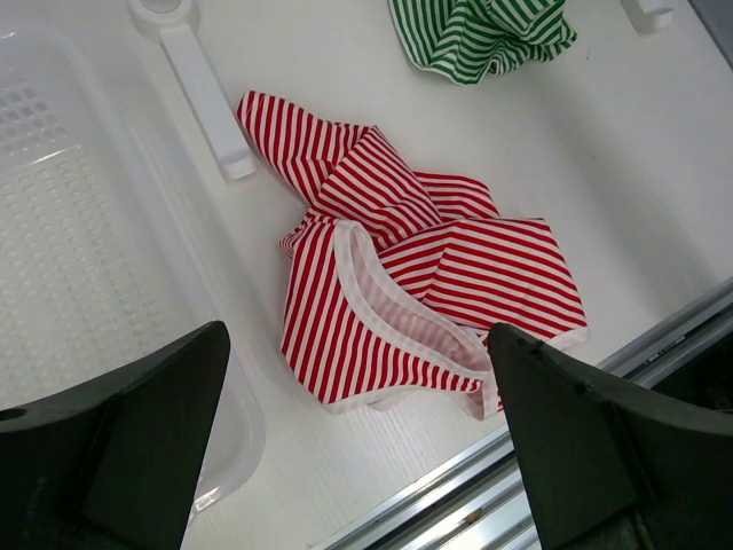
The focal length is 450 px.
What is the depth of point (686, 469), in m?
0.061
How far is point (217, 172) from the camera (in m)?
0.411
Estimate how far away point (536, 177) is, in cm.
46.8
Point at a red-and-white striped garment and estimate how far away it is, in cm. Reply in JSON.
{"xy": [485, 269], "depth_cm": 37.5}
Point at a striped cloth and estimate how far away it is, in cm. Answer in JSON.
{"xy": [464, 40], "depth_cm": 44.9}
